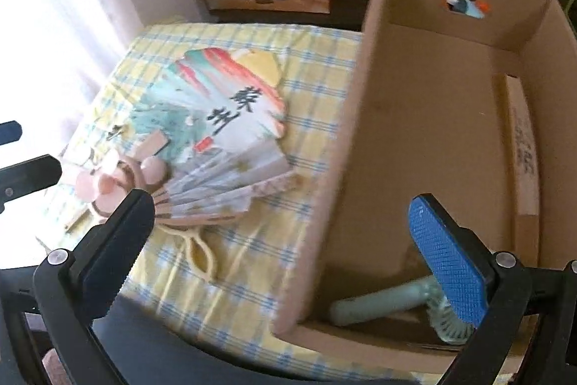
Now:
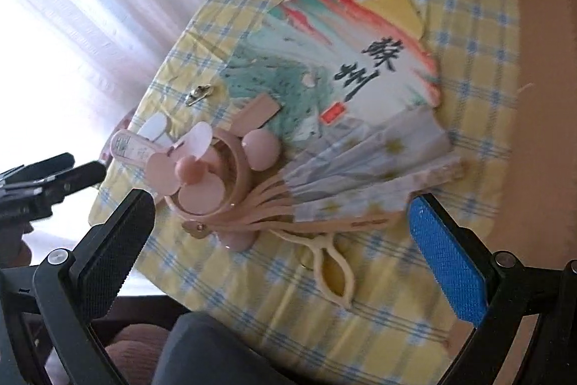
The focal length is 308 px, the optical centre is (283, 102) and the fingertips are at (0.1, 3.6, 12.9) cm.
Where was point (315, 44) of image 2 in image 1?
[197, 93]
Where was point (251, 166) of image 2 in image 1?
[146, 181]
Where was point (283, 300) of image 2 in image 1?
[169, 278]
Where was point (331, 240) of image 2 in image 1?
[198, 232]
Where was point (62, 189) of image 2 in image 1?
[3, 195]
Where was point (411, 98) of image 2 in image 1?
[261, 132]
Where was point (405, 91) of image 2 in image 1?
[258, 127]
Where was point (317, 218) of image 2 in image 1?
[186, 216]
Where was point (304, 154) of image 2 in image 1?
[181, 172]
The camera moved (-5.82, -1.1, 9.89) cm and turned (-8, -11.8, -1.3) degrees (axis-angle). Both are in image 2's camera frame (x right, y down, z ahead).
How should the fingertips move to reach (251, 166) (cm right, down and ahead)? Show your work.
In image 1: (146, 181)
Lens distortion: too large to triangulate
Estimated depth ~ 24.4 cm
Right of the camera = (x - centre x) * depth / focal length = (251 - 283) * 24.4 / 308 = -2.5 cm
Down from the camera = (y - centre y) * depth / focal length = (166 - 102) * 24.4 / 308 = 5.1 cm
Offset = (right, down, depth) - fingertips = (-2.5, 5.1, 24.4) - (0.1, 3.6, 12.9) = (-2.6, 1.5, 11.5) cm
Would closing now pinch that exact spot? no
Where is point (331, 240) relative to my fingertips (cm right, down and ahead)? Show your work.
In image 1: (198, 232)
Lens distortion: too large to triangulate
Estimated depth ~ 19.9 cm
Right of the camera ~ 3.4 cm
Down from the camera ~ 9.7 cm
Offset = (right, down, depth) - fingertips = (3.4, 9.7, 19.9) - (0.1, 3.6, 12.9) = (3.3, 6.1, 7.0) cm
Would closing now pinch that exact spot? no
